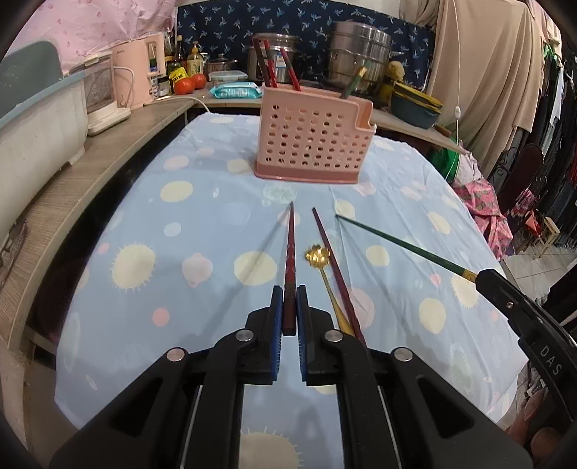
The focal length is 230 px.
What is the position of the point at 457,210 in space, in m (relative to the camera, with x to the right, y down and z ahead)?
(0.370, -0.052, 0.393)

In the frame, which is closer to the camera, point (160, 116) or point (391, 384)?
point (391, 384)

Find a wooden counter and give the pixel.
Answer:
[69, 186]

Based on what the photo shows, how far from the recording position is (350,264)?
264mm

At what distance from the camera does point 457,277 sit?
267 millimetres

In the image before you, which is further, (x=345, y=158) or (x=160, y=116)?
(x=160, y=116)

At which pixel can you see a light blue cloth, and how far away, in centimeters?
(201, 229), 26.8 centimeters

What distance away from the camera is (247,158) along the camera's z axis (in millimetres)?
393

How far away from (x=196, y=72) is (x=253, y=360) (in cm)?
120.3

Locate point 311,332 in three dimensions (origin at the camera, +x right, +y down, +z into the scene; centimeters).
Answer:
(0.9, 3.7, 7.9)

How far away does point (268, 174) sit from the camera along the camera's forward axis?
35.6cm

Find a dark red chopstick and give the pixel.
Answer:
(289, 251)

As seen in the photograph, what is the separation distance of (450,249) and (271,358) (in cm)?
36.2

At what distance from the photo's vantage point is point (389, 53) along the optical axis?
0.65 metres

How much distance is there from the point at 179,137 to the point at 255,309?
0.43m

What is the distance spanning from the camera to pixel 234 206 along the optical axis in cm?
30.4

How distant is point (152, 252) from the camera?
23.4 cm

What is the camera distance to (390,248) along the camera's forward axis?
289mm

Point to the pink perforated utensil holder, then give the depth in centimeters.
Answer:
(310, 141), 31.8 centimeters

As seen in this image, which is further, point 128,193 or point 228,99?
point 228,99

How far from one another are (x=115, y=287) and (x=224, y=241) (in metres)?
0.14

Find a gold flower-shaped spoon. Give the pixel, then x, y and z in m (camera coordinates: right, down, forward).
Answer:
(320, 257), at (0.036, 0.027, 0.256)
